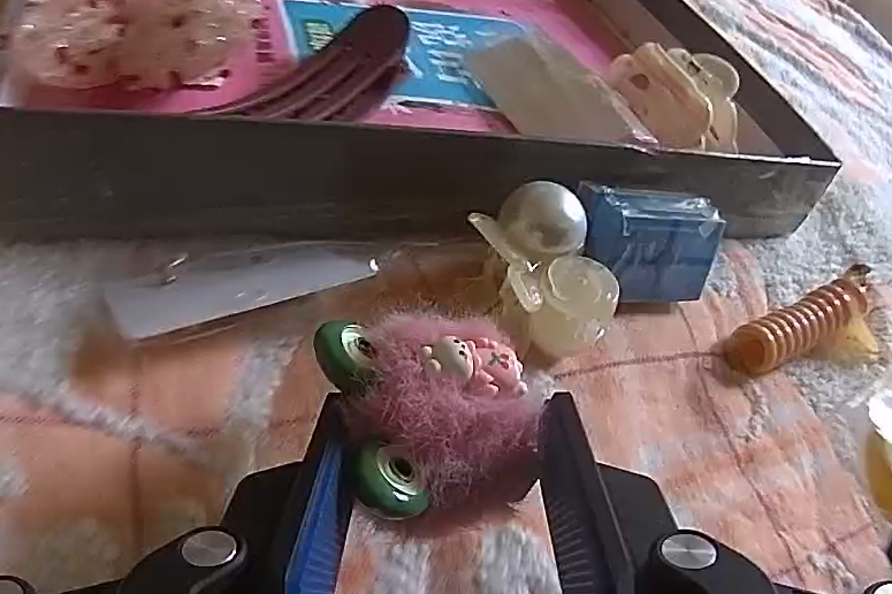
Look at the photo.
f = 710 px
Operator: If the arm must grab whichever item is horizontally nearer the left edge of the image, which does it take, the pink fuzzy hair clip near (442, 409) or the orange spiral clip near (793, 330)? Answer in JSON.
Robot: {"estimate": "the pink fuzzy hair clip"}
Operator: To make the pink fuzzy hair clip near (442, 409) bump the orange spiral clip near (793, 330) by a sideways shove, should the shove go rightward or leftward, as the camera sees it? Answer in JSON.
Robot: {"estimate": "rightward"}
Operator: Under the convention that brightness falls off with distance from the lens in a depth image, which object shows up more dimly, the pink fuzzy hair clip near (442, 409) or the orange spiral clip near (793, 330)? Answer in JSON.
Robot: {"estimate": "the orange spiral clip"}
